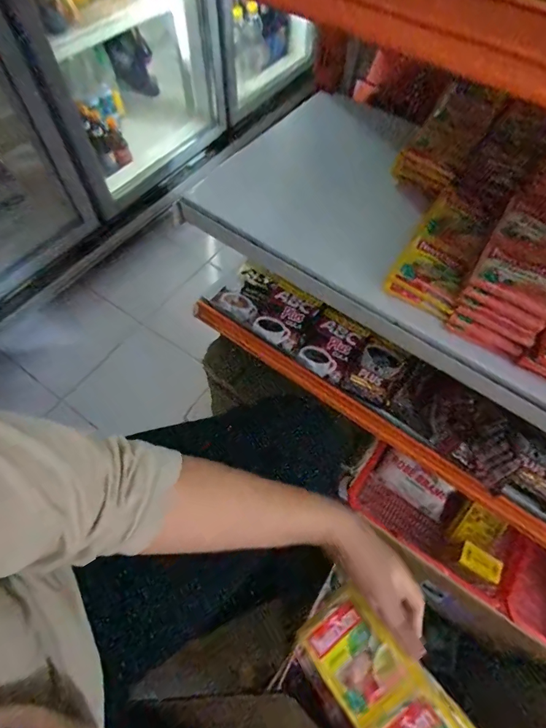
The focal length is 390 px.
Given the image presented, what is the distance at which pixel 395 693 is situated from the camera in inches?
13.17

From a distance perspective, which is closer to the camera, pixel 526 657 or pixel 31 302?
pixel 526 657

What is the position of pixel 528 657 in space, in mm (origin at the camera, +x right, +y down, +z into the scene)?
(342, 392, 518)

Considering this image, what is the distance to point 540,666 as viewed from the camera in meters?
0.513

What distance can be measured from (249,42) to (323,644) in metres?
1.823

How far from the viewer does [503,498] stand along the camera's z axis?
0.509 m

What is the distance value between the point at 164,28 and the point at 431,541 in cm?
162.6

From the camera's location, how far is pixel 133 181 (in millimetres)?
1161

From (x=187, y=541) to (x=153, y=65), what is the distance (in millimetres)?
1588

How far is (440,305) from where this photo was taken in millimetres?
390

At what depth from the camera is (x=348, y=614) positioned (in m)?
0.369

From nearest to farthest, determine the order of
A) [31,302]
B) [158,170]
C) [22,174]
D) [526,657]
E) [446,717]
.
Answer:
[446,717] < [526,657] < [22,174] < [31,302] < [158,170]

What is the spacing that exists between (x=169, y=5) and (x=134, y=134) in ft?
1.128

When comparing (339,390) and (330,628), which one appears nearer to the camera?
(330,628)

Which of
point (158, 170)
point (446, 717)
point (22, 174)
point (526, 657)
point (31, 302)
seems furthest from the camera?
point (158, 170)

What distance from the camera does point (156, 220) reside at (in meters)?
1.167

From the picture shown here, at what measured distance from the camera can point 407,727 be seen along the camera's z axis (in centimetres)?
32.1

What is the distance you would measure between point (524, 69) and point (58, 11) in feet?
3.845

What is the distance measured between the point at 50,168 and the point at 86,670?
94.3 cm

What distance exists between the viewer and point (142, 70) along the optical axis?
132.5cm

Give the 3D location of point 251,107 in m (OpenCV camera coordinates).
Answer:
(-0.073, -0.880, 1.328)

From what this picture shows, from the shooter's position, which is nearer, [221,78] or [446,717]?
[446,717]

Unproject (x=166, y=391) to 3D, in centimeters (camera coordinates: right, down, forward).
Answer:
(-31.9, 8.2, 116.0)
